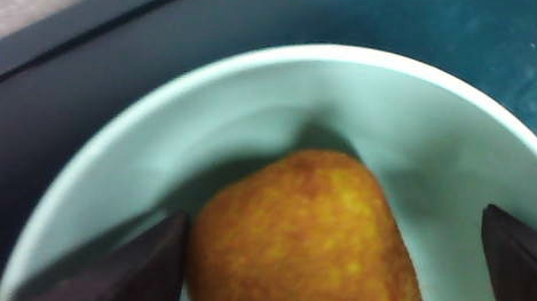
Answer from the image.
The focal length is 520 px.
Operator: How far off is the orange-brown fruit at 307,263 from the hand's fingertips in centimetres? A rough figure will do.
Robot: 2cm
